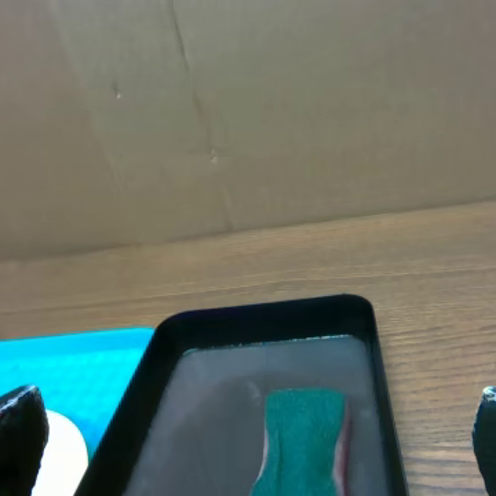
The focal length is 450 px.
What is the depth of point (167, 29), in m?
0.532
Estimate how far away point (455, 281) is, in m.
0.435
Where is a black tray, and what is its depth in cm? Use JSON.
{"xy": [226, 353], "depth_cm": 40.3}
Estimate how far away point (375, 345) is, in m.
0.336
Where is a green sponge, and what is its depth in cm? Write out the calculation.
Location: (306, 412)
Edges: (265, 442), (346, 442)
Apparent size = 346 - 265 = 81 px
Real size ~ 4.9 cm
Distance from the camera = focal length * real size / apparent size = 450 * 4.9 / 81 = 27.2 cm
